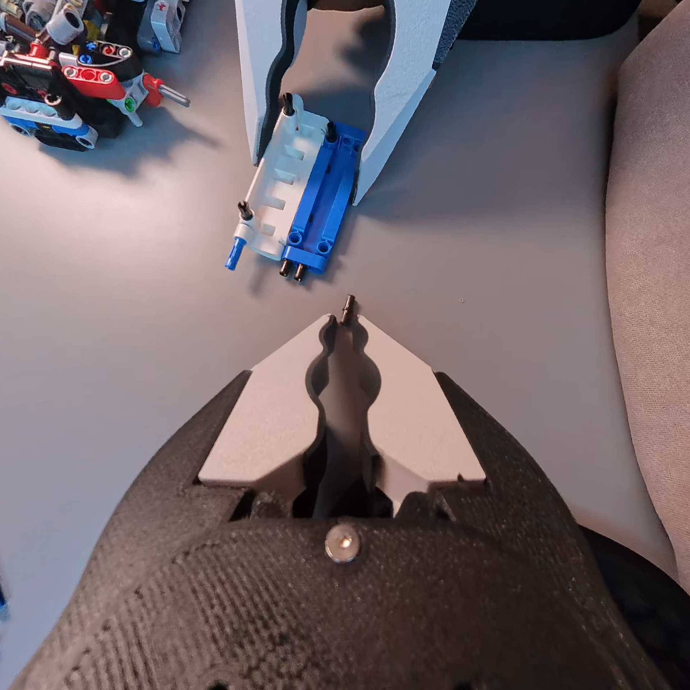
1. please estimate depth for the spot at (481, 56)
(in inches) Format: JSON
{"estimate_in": 7.5}
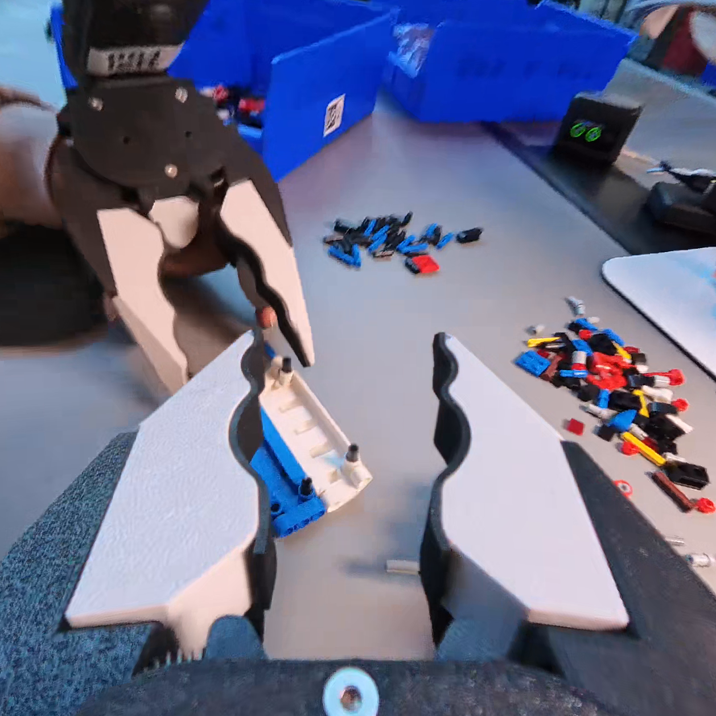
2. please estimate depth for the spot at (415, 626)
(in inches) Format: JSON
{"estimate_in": 7.0}
